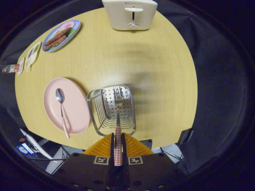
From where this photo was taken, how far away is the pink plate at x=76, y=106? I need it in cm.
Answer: 22.3 cm.
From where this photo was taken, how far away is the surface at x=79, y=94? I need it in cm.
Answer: 21.5 cm.
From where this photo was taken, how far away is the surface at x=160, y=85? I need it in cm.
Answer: 22.7 cm.
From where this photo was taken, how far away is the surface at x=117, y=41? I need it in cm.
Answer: 20.3 cm.
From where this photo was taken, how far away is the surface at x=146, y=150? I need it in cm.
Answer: 8.0 cm.
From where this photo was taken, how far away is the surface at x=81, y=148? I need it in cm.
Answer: 25.3 cm.
